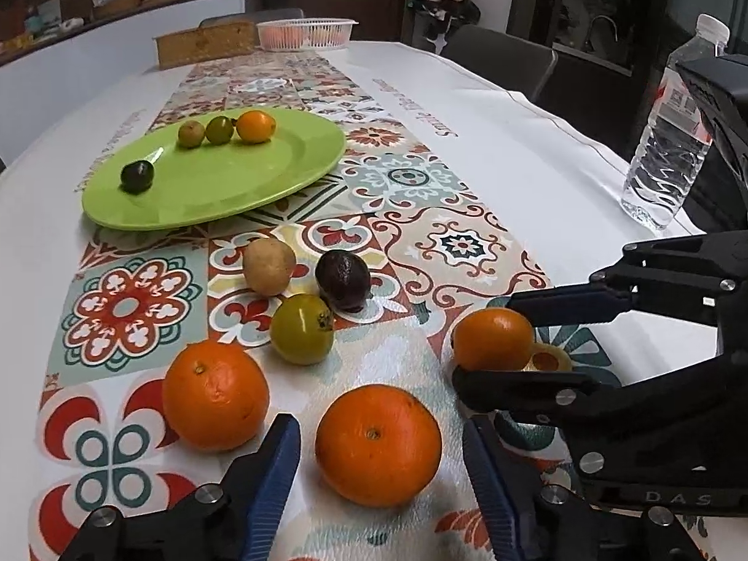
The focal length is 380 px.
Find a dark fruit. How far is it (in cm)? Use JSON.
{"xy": [342, 276], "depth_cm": 17.0}
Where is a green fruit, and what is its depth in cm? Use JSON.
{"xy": [301, 328], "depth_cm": 14.4}
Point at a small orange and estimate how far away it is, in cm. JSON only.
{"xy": [380, 445], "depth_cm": 10.6}
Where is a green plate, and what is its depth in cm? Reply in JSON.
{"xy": [202, 184], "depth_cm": 24.8}
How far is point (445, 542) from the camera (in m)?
0.116
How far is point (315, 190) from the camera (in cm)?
25.5
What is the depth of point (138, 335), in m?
0.160
